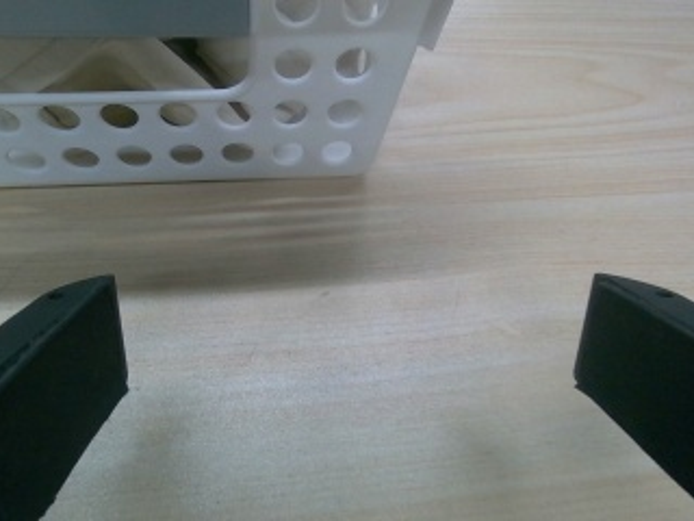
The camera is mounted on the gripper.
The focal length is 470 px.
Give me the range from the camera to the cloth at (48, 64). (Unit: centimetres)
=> 9.3 centimetres.
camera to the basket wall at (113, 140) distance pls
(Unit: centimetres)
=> 11.6 centimetres.
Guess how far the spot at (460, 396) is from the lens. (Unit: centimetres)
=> 12.1 centimetres.
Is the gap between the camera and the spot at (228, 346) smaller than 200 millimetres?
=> Yes.
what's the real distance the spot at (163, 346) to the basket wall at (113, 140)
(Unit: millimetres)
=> 55 millimetres.
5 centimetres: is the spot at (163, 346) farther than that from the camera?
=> Yes.
